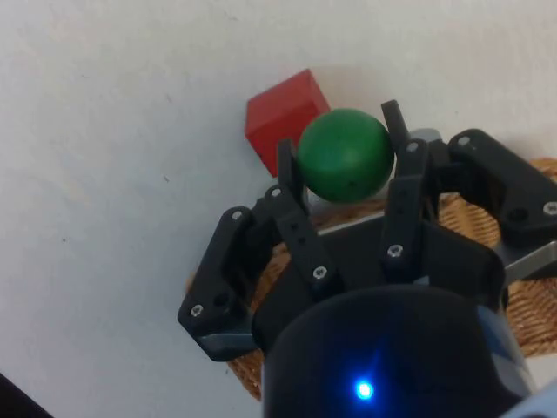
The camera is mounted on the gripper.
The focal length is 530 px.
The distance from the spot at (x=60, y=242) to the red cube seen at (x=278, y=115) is 24.1 cm.
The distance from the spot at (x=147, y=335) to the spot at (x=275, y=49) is 31.7 cm.
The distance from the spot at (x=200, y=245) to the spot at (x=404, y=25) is 23.9 cm.
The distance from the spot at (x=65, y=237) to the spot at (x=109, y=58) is 16.9 cm.
